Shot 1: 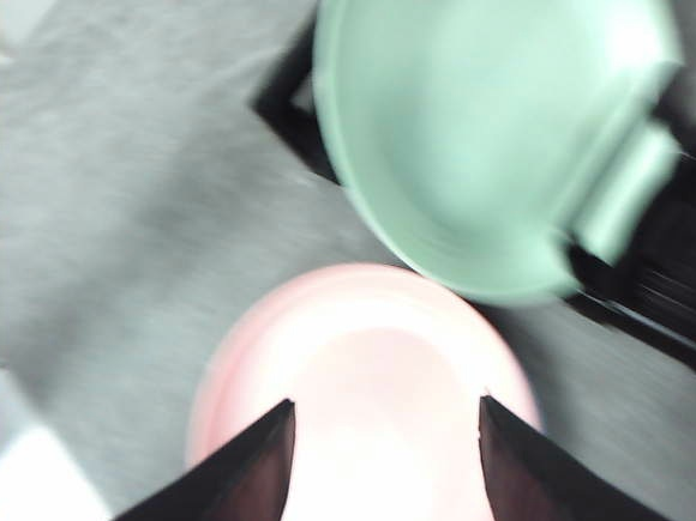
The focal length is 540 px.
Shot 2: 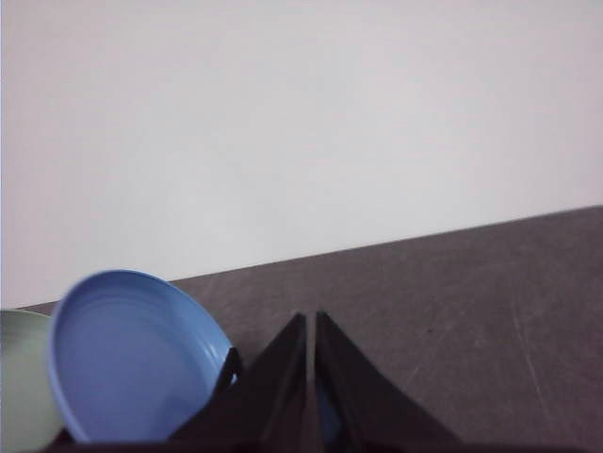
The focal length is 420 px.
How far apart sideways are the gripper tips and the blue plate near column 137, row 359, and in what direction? Something like 0.141 m to the left.
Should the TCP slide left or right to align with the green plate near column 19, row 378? Confirmed: left.
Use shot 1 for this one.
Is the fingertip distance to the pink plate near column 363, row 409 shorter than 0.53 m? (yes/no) Yes
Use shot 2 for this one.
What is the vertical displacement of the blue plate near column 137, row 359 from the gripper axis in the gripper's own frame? Nudge it 0.155 m down.
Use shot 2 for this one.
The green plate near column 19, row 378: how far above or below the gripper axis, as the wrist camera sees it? The green plate near column 19, row 378 is 0.210 m down.
